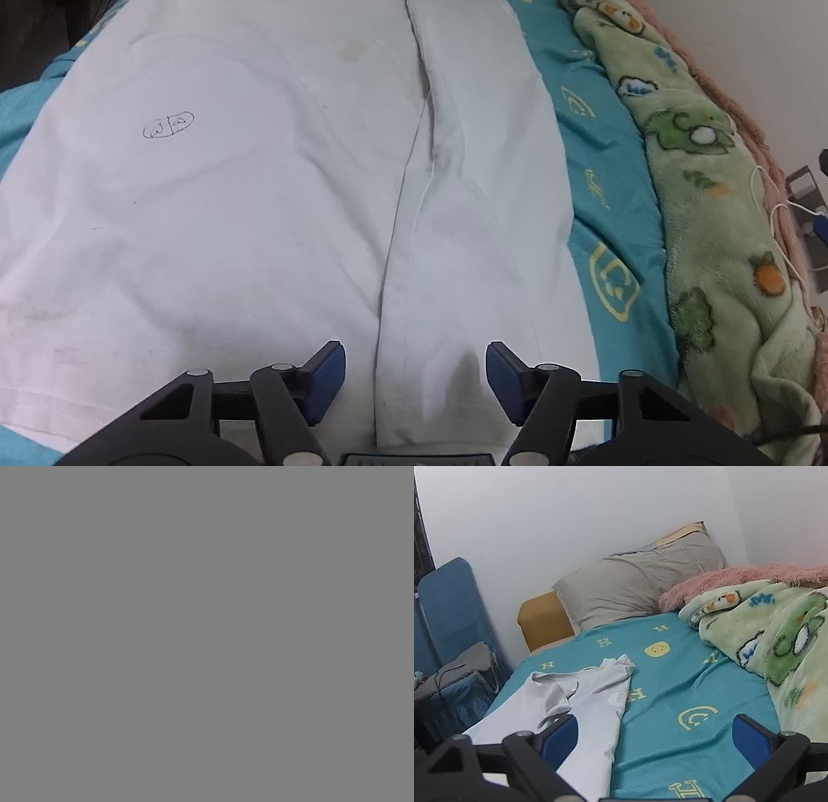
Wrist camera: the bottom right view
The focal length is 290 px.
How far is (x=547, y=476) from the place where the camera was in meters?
1.193

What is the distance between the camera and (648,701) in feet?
1.848

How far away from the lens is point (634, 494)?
1.219 m

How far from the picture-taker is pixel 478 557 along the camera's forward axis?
130.9cm

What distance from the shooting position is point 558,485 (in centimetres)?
120.6

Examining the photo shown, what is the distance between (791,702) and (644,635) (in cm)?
61.9

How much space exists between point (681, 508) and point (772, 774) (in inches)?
52.87

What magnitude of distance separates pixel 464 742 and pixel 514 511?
4.570ft

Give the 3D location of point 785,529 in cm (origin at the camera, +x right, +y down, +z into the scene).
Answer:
(57.4, -38.3, 87.6)

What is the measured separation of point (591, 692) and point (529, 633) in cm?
72.0

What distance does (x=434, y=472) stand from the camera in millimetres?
1156

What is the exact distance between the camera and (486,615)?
139.7 cm

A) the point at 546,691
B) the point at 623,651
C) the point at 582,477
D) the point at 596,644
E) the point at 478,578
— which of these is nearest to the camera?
the point at 546,691

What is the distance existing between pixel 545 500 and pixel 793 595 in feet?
3.695

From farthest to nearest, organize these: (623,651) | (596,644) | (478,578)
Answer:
(478,578)
(596,644)
(623,651)

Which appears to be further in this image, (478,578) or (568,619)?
(478,578)

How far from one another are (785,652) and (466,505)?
1489 millimetres

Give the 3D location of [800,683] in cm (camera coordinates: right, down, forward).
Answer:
(23.3, 6.4, 32.6)

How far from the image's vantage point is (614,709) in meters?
0.534

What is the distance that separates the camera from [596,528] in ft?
4.143

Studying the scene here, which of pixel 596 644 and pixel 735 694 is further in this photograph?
pixel 596 644

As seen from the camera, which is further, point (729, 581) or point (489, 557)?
point (489, 557)

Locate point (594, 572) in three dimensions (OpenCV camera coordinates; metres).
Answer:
(-0.109, -0.250, 1.164)
